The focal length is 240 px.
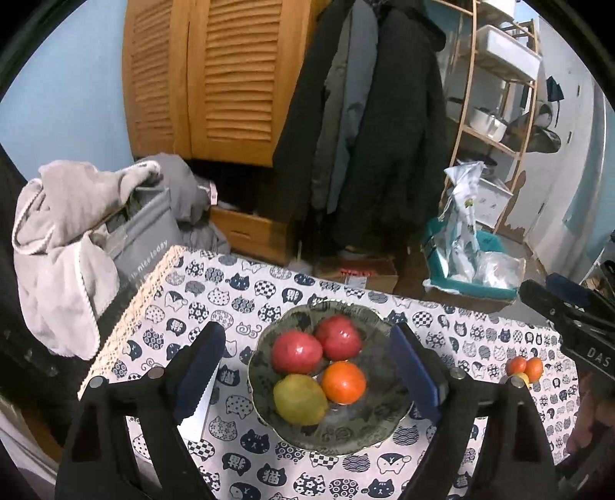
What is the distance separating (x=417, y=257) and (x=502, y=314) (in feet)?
2.697

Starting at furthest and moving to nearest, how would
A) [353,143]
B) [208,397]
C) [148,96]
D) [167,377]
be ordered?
[148,96] > [353,143] > [208,397] > [167,377]

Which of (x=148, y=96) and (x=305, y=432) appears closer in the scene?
(x=305, y=432)

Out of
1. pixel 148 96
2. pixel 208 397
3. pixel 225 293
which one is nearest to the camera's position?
pixel 208 397

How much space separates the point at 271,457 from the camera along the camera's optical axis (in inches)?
9.23

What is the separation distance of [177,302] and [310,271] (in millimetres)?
621

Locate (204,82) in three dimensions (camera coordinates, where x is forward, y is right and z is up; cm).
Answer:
(52.4, -31.1, 54.5)

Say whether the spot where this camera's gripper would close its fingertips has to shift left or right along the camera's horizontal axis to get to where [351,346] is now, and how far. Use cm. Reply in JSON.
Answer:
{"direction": "right", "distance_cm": 6.8}

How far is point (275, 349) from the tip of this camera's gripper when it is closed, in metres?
0.211

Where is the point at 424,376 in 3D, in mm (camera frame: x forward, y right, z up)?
(70, 43, -42)

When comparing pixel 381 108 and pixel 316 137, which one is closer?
pixel 381 108

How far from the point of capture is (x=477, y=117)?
56.5cm

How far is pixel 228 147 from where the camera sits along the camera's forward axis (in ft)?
2.200

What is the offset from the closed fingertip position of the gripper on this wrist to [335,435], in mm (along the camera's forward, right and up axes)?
(142, 43, -221)

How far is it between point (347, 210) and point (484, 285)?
0.468 meters

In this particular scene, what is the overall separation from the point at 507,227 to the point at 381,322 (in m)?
1.863

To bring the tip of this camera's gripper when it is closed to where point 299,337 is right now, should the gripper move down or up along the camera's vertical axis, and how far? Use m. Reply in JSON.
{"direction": "down", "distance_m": 0.073}

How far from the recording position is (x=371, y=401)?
0.311m

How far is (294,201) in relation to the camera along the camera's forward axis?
2.078 ft

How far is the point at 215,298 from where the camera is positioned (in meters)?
0.407

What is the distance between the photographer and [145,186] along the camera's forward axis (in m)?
0.514

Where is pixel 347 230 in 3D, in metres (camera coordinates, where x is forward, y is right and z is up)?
(0.606, 0.109, 0.075)

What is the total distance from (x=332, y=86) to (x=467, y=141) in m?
0.761

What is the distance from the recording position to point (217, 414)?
27.5cm

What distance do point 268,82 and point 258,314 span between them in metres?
0.587

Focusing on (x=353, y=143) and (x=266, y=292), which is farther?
(x=353, y=143)

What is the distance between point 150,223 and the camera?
407 mm
